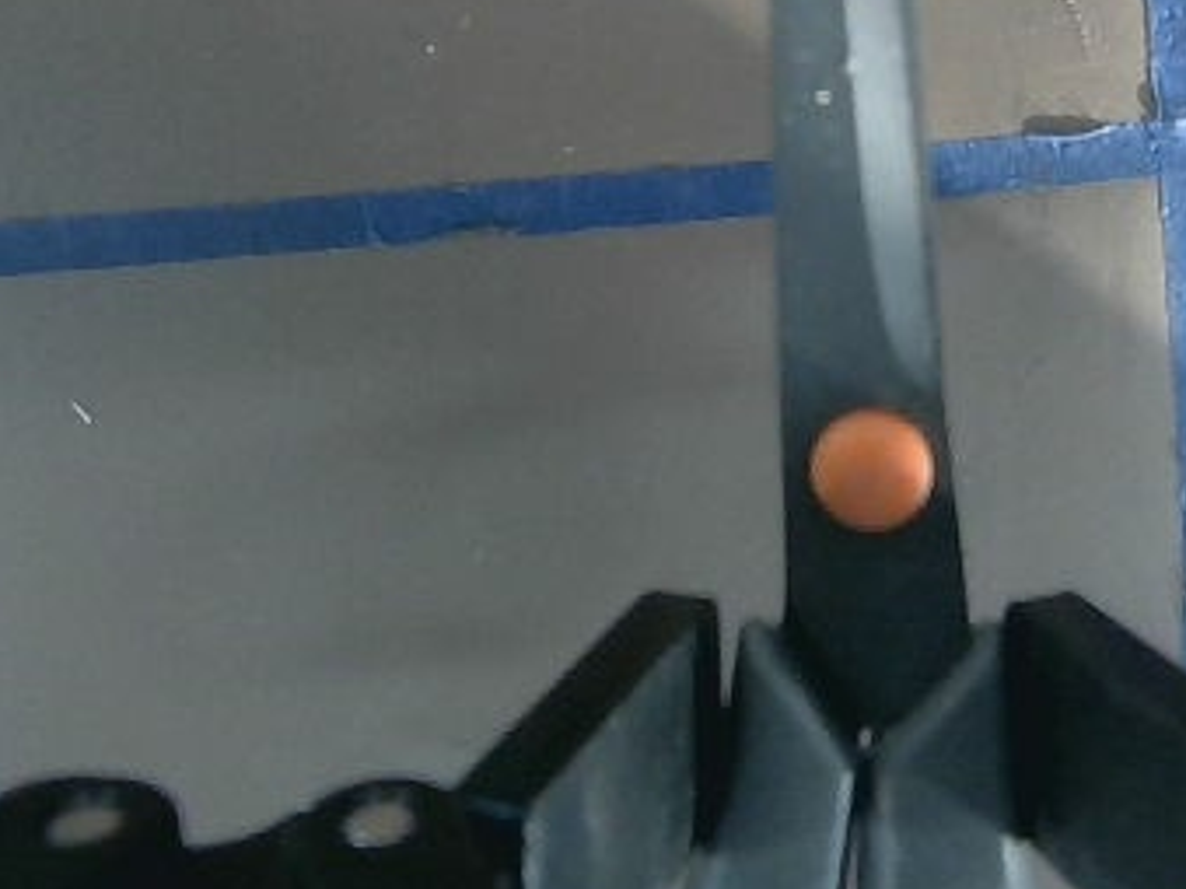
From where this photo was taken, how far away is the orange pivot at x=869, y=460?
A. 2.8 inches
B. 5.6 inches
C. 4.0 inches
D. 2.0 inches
B.
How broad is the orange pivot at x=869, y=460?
0.4 inches
